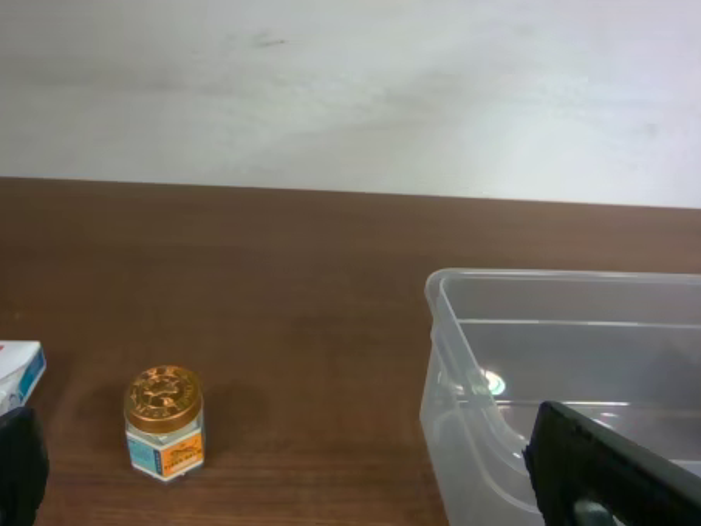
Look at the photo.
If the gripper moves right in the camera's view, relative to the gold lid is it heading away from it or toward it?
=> away from it
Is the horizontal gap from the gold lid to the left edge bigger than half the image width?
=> no
